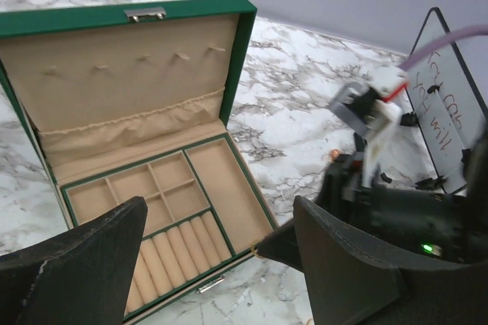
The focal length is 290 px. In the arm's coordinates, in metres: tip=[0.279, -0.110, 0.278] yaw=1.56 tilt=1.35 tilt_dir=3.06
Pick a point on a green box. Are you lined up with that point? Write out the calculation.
Green box: pixel (119, 74)
Spot straight below the gripper: (164, 263)
Error right in the image ~ -0.073 m
Error up in the image ~ 0.154 m
Image right, in the arm's axes = (cos(yaw), sin(yaw)) = (cos(1.56), sin(1.56)) = (0.011, 1.000)
Image up, in the arm's axes = (-sin(yaw), cos(yaw)) = (-1.000, 0.011)
Move = error right * image right + error up * image up = -0.073 * (0.011, 1.000) + 0.154 * (-1.000, 0.011) = (-0.155, -0.071) m
Target = tip + move = (0.279, -0.110) + (-0.155, -0.071) = (0.124, -0.181) m
Length of the move = sqrt((-0.155)**2 + (-0.071)**2) = 0.170 m
Lined up (within 0.02 m)? 0.170 >= 0.02, so no
